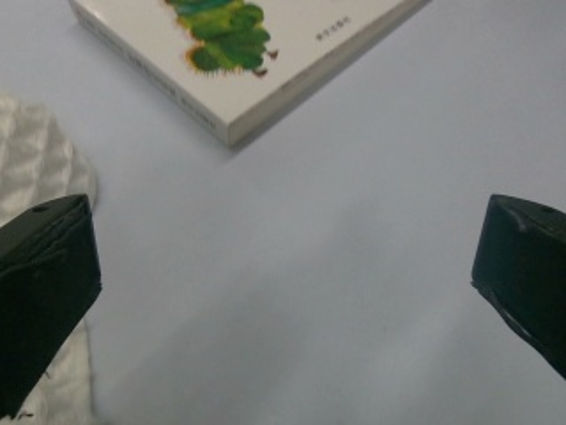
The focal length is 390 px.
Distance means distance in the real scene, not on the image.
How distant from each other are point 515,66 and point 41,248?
238 mm

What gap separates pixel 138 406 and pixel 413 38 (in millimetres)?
223

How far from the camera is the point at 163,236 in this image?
153mm

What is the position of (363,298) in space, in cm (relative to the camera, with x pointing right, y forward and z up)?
(3.0, 14.7, -3.3)

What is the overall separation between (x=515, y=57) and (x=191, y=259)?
0.667 feet

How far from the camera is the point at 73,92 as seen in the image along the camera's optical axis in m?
0.186

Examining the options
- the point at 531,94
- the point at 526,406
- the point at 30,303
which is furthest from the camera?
the point at 531,94

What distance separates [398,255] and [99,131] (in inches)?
5.70

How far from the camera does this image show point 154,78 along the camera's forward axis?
189 millimetres

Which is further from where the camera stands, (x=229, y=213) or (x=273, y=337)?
(x=229, y=213)

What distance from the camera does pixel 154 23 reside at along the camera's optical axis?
196mm

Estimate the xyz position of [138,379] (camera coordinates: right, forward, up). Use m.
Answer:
(-0.050, 0.129, -0.058)

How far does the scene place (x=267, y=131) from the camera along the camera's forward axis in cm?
18.1

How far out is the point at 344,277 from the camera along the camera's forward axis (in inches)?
5.94

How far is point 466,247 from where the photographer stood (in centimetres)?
16.0

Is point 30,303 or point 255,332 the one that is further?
point 255,332

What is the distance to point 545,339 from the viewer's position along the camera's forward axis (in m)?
0.073
